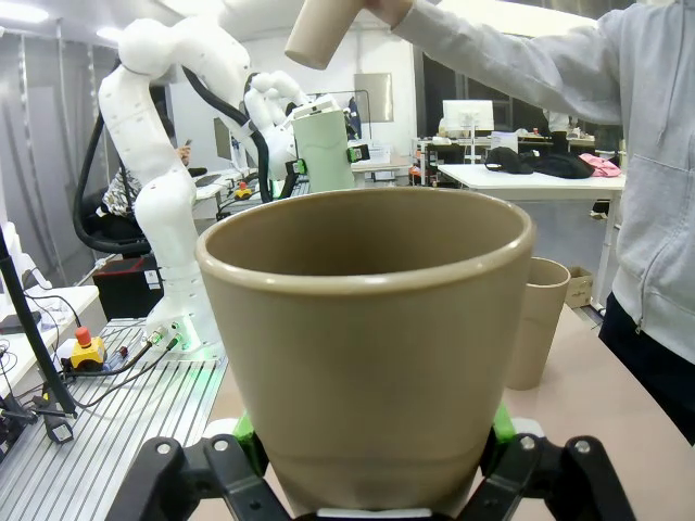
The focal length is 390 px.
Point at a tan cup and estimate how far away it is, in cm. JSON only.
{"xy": [364, 347], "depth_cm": 6.8}
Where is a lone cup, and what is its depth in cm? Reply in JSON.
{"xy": [538, 319], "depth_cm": 42.3}
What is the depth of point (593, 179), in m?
1.793
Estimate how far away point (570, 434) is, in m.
0.389
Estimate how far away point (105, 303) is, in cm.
209.3
